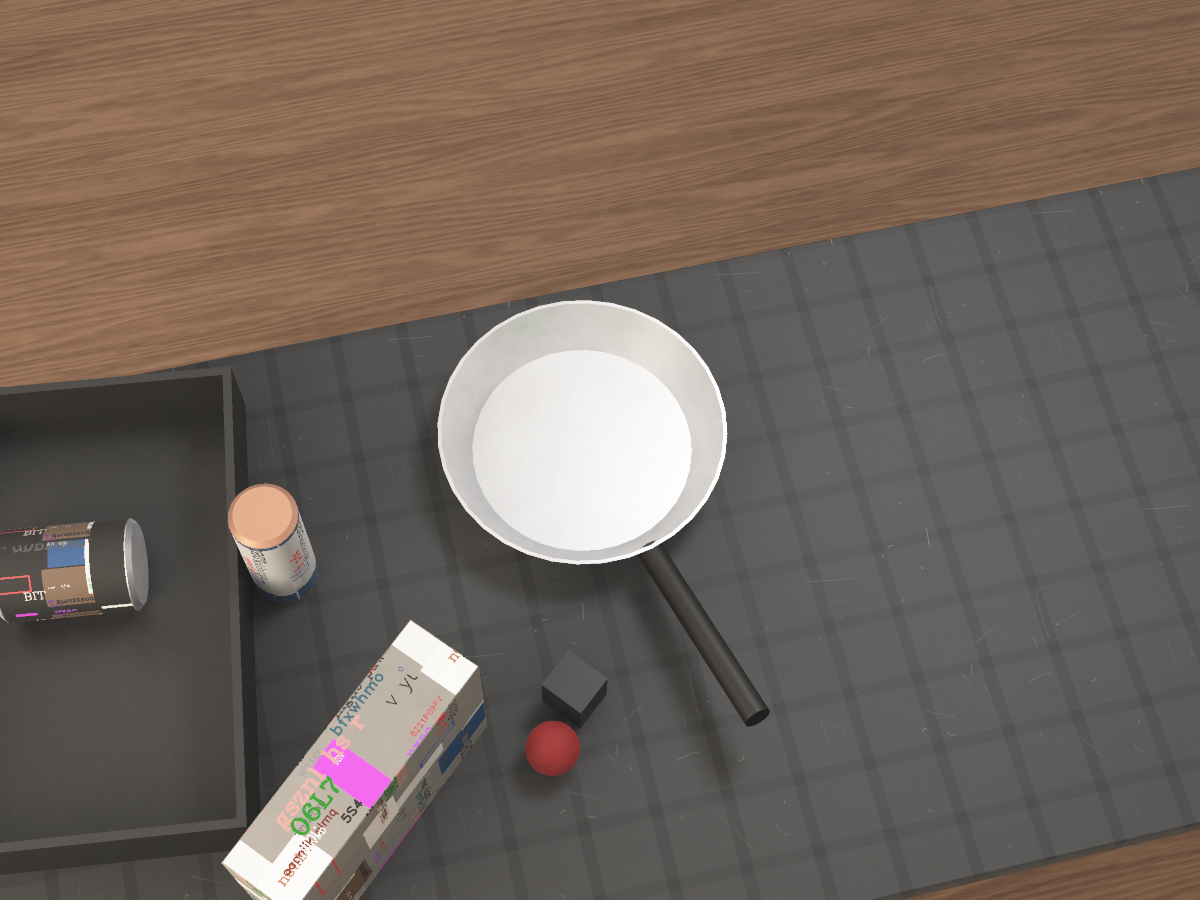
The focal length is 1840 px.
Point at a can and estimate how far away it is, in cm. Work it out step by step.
Location: (72, 570)
Edge pixels: (67, 524), (76, 616)
Span in the image = sqrt((76 - 67)**2 + (616 - 524)**2) = 92 px
Actual span ~ 7.3 cm
Distance = focal length * actual span / span in the image = 1840 * 7.3 / 92 = 146.0 cm
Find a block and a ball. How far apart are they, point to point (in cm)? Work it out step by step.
Block: pixel (574, 689), depth ~ 143.5 cm
Ball: pixel (552, 748), depth ~ 141.9 cm
Gap across the image ~ 4.6 cm
Depth gap = 143.5 - 141.9 = 1.6 cm
Total distance = sqrt(gap across the image**2 + depth gap**2) = sqrt(4.6**2 + 1.6**2) = 4.9 cm
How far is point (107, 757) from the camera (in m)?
1.449
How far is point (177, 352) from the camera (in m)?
2.393
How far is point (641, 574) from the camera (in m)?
1.522
